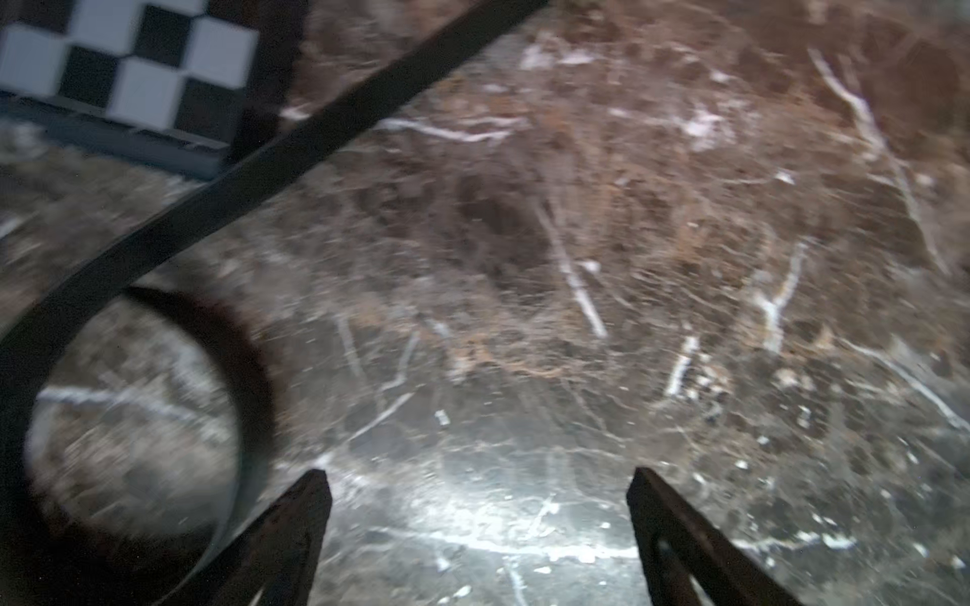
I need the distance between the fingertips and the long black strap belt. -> 199 mm
